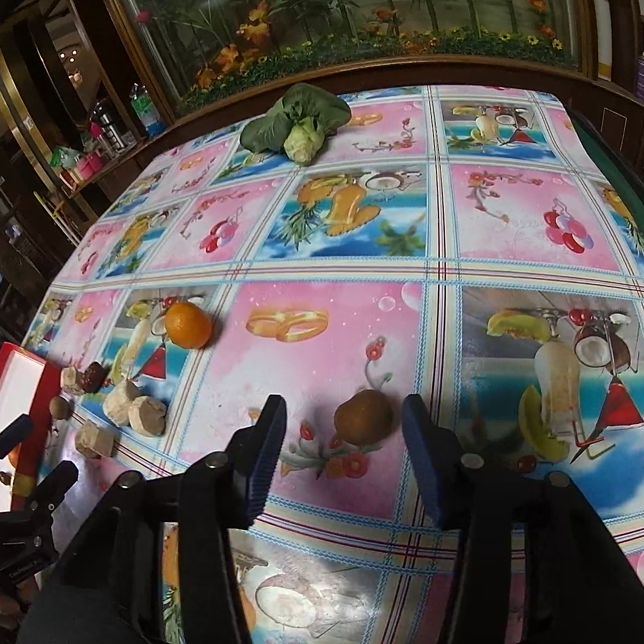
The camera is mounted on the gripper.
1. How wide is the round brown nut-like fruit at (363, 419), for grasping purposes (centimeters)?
2.5 centimeters
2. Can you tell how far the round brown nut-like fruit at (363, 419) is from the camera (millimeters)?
119 millimeters
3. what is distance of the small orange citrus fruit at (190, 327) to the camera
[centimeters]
16.5 centimeters
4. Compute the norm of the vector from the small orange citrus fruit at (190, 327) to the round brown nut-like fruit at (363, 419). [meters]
0.115 meters
